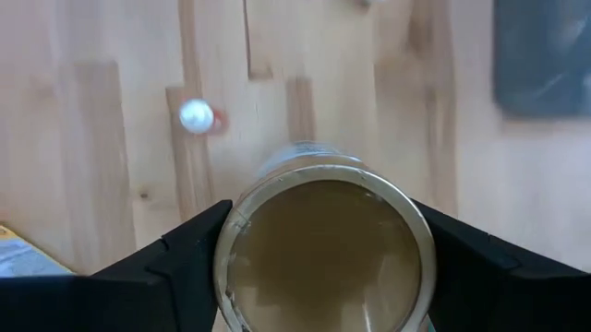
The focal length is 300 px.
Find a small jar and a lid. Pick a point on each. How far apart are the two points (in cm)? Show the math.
Small jar: at (322, 244), depth ≈ 8.0 cm
Lid: at (322, 217), depth ≈ 7.9 cm
Difference in the image plane ≈ 0.8 cm
Depth difference = 8.0 - 7.9 = 0.1 cm
Distance = sqrt(difference in the image plane^2 + depth difference^2) = sqrt(0.8^2 + 0.1^2) = 0.8 cm
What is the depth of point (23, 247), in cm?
19.6
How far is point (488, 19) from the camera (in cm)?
21.0
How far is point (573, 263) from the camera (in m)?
0.22
